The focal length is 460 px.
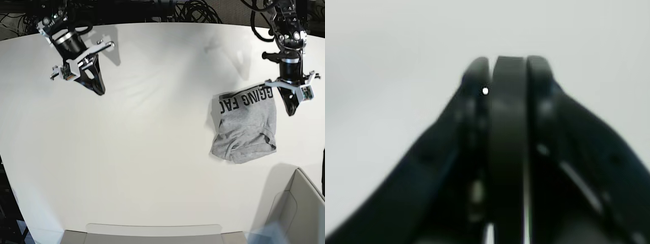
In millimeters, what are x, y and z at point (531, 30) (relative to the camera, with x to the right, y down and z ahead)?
(33, -67, 337)

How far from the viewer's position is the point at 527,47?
0.33 m

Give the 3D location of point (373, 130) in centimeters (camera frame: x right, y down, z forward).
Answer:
(-7.0, 0.5, 30.2)

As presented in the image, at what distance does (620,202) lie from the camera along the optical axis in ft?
0.23

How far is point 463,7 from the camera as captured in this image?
0.35 m

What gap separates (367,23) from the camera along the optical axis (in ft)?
1.16

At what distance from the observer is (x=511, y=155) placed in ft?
0.30

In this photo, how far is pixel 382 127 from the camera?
0.30 m

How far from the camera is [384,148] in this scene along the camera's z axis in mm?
294

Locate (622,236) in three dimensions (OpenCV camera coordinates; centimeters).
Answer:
(1.9, 1.6, 6.4)

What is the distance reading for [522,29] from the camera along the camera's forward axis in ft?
1.11

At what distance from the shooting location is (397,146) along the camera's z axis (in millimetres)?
293
